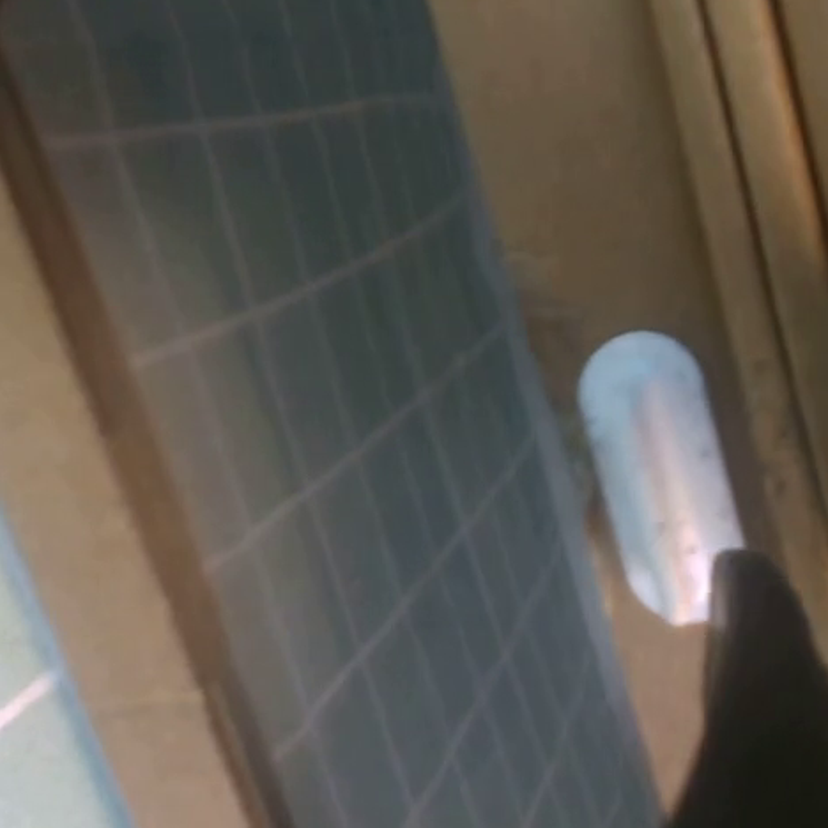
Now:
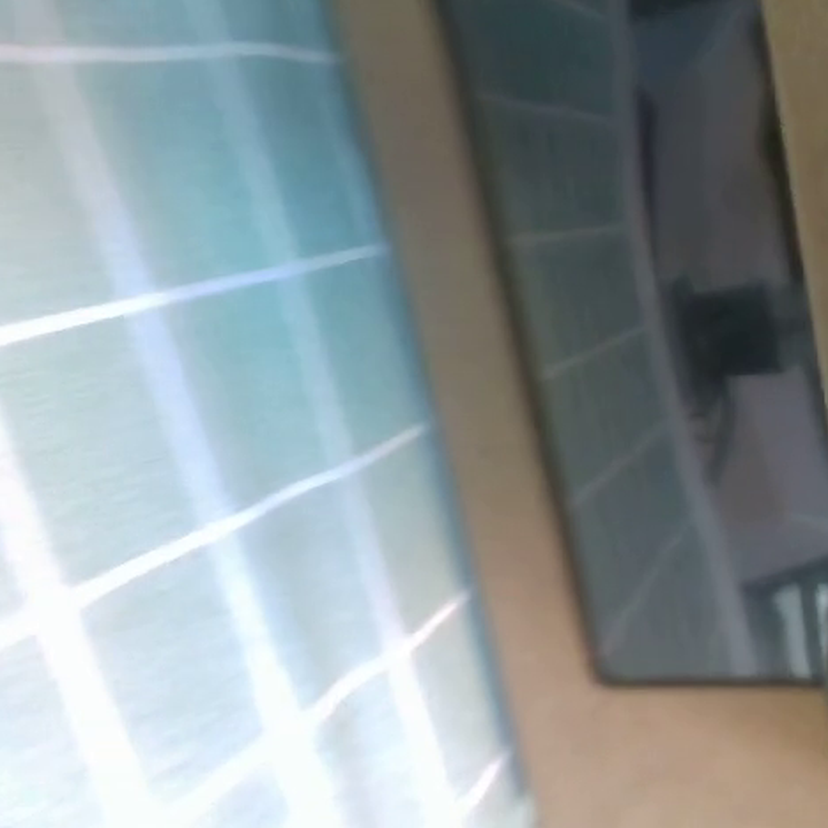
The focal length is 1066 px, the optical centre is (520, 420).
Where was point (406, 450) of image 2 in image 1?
[25, 717]
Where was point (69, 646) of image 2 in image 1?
out of view
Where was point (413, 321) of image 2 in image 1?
[15, 524]
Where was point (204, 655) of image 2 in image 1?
out of view
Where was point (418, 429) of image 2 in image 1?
[48, 676]
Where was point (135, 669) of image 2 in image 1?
out of view
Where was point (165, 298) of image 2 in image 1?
out of view
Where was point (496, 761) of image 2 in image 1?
out of view
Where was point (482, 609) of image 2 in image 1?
out of view
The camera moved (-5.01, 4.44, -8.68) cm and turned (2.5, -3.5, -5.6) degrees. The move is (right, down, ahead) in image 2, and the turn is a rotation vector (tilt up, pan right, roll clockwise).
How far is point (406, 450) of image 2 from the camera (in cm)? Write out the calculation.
Match in image 1: (25, 717)
Lens distortion: small
Without the rotation = (25, 717) rotated by (-2.5, 3.5, 5.6) degrees = (68, 713)
Shift in x = 68 − 406 = -338 px
Pixels from centre = 68 − 520 = -452 px
Depth = (focal length × move right − pixels from centre × move ahead) ÷ shift = (1066 × (-5.01) − (-452) × (-8.68)) ÷ (-338) = (-5340.66 − 3923.36) ÷ (-338) = -9264.02 ÷ (-338) = 27.4 cm
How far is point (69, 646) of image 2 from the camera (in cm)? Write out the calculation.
Match in image 1: out of view, so can't triangulate
Depth ≈ 19.3 cm
